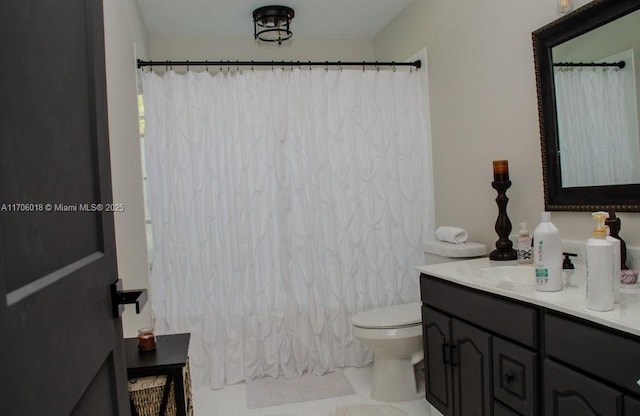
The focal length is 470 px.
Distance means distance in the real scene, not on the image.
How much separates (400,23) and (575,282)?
7.60 feet

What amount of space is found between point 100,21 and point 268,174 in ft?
6.14

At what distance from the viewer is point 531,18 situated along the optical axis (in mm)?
2090

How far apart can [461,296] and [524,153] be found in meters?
0.80

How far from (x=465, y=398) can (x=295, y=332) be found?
4.28 ft

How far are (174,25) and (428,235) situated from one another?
231cm

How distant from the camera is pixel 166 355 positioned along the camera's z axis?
1564 mm

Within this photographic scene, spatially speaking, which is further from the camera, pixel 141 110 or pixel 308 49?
pixel 308 49

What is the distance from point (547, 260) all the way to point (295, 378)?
1898mm

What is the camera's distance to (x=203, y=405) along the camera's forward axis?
2650mm

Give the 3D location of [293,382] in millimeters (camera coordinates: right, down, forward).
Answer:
(-166, 1090, 2906)

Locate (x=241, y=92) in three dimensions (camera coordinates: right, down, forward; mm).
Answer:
(-484, -712, 2867)

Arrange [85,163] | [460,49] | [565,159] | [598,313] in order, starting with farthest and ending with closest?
1. [460,49]
2. [565,159]
3. [598,313]
4. [85,163]

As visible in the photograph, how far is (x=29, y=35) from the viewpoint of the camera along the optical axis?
0.63m

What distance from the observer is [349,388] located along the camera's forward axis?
9.17ft

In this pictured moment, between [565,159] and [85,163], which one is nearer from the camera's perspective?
[85,163]

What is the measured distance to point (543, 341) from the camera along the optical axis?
4.83 feet

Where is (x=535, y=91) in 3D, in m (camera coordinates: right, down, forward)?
(0.98, -0.53, 2.11)

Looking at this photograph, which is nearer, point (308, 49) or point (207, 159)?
point (207, 159)

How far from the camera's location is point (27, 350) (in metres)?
0.56

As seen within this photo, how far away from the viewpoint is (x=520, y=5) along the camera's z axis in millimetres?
2148

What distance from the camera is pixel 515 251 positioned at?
2.26m

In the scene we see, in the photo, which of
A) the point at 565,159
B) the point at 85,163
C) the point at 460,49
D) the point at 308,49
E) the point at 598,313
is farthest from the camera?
the point at 308,49
